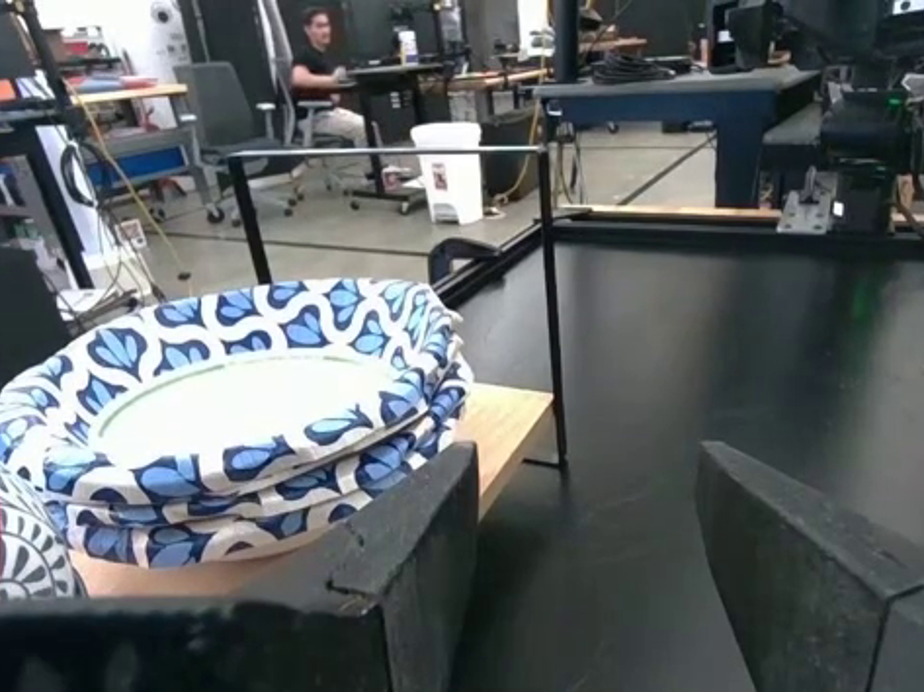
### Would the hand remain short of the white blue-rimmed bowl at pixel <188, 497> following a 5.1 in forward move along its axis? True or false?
false

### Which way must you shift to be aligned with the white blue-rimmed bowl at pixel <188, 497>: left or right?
left

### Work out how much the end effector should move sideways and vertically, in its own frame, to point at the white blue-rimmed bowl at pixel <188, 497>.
4.9 in left, 2.4 in down

